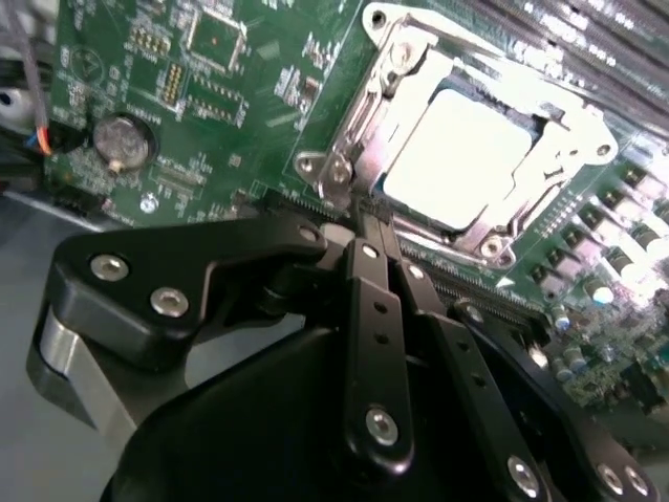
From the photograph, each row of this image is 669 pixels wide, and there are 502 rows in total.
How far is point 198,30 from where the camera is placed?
0.14 metres

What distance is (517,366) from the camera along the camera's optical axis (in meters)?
0.10

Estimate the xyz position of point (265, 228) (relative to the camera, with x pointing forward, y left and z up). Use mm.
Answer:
(107, 18, 6)

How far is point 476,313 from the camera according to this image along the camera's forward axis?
120mm

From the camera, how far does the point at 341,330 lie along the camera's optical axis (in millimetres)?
88

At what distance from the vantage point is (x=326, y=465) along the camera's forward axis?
0.203ft

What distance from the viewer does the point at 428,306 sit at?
0.365 feet

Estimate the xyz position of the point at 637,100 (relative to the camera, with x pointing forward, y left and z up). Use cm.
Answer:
(13.9, -10.2, 5.1)

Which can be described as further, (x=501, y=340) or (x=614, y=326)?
(x=614, y=326)

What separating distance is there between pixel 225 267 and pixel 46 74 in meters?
0.13

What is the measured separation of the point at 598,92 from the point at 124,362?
0.522 ft

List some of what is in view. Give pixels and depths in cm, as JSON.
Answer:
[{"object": "cpu", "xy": [455, 157], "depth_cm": 14.7}, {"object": "cover", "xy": [570, 130], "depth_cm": 14.4}]

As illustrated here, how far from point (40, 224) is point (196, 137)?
0.07m

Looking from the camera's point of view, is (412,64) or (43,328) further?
(412,64)

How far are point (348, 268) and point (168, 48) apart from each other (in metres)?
0.10

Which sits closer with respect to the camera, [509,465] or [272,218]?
[509,465]

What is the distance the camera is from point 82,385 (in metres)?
0.07

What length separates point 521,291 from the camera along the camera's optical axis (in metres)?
0.19
